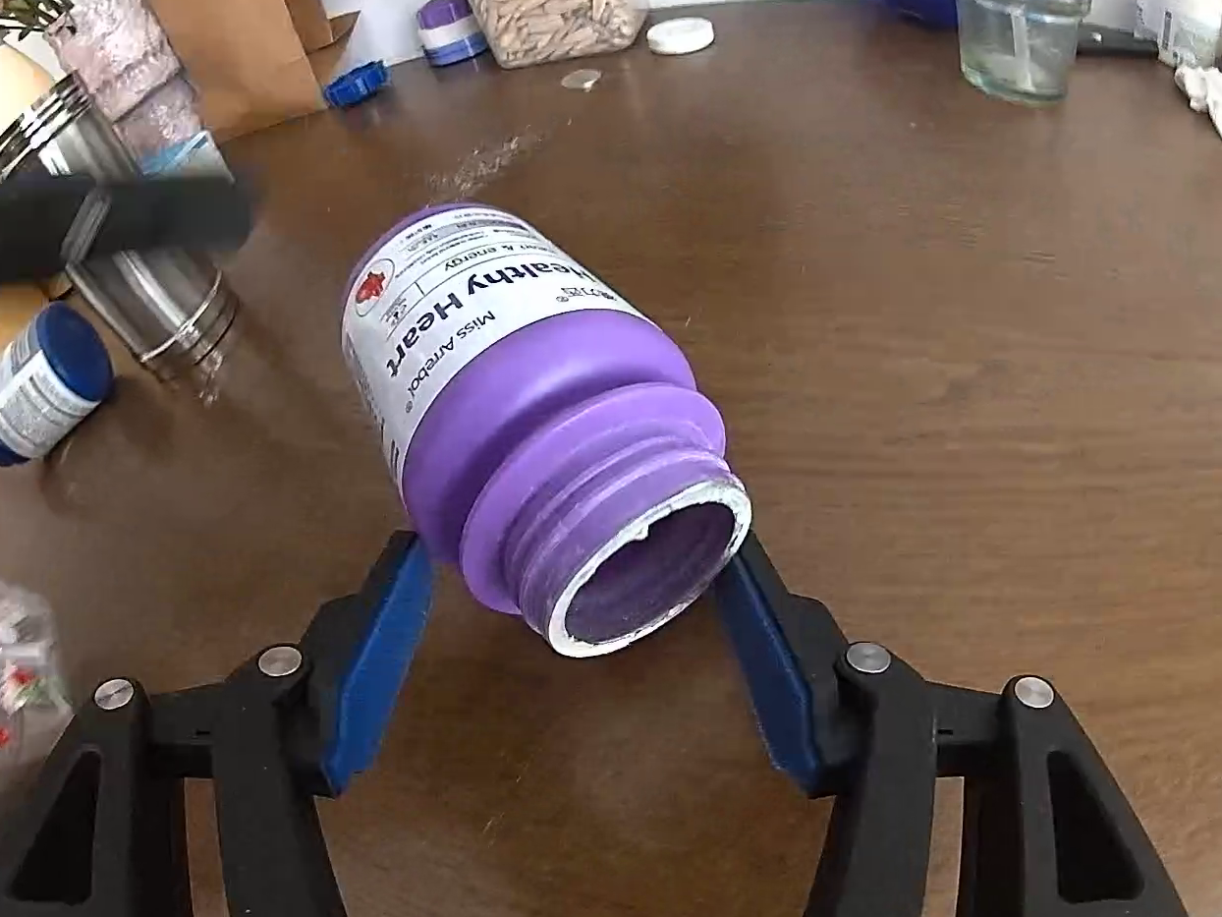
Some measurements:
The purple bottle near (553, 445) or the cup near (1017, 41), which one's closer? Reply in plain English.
Of the cup near (1017, 41) and the purple bottle near (553, 445), the lower depth value goes to the purple bottle.
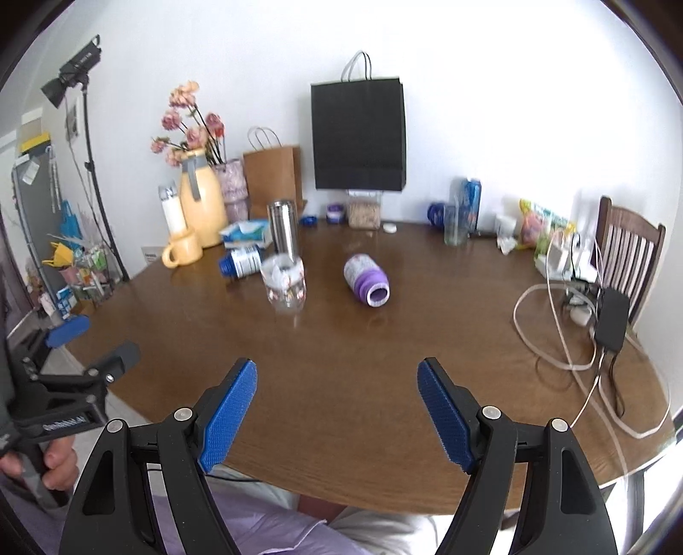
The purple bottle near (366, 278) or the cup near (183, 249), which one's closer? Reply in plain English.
Of the cup near (183, 249) and the purple bottle near (366, 278), the lower depth value goes to the purple bottle.
